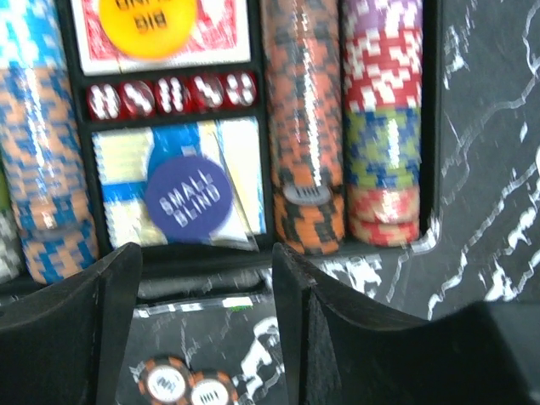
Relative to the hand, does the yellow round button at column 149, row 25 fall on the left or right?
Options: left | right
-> left
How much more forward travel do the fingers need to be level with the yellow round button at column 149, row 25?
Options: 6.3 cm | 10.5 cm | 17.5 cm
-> 10.5 cm
